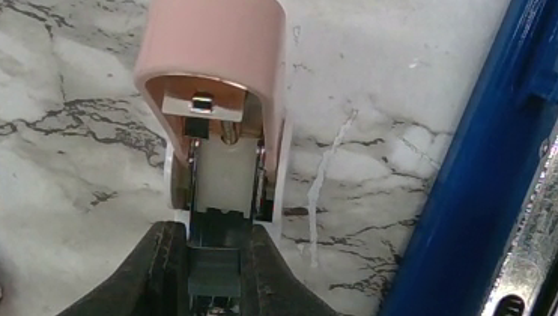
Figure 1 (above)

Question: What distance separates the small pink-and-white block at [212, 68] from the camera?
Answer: Around 0.090 metres.

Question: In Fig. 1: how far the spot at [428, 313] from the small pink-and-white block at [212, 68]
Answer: Around 0.100 metres.

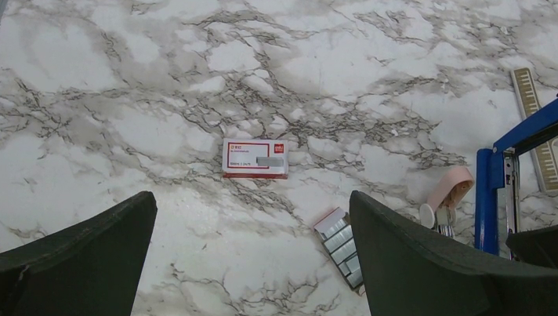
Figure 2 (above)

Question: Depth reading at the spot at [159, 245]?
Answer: Around 0.337 metres.

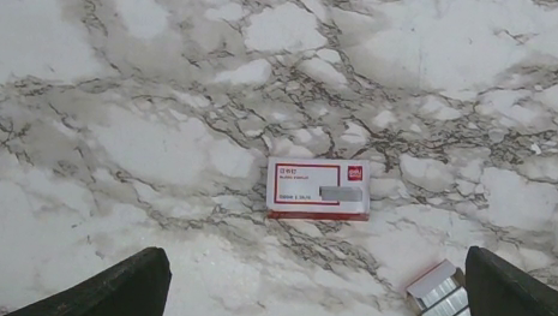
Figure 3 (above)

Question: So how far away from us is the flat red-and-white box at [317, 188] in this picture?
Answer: Around 0.339 metres.

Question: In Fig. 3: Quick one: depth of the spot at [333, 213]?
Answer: Around 0.337 metres.

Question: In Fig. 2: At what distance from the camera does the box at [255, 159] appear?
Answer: Around 0.347 metres.

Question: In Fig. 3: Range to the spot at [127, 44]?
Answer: Around 0.389 metres.

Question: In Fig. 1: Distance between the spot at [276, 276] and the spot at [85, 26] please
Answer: Around 0.090 metres.

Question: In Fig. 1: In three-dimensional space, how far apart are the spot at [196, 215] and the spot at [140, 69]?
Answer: Around 0.064 metres.

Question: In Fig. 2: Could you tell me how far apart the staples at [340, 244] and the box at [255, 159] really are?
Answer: Around 0.124 metres.

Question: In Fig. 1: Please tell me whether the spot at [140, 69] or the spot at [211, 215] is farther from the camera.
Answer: The spot at [211, 215].

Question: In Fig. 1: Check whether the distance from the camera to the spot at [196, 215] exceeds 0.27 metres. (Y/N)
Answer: N.

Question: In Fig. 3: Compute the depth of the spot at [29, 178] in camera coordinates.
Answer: Around 0.367 metres.

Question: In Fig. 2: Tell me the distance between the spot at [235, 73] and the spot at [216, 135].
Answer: Around 0.076 metres.

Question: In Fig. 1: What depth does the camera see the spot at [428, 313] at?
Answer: Around 0.164 metres.

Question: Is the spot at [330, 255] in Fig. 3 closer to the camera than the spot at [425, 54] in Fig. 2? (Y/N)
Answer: Y.

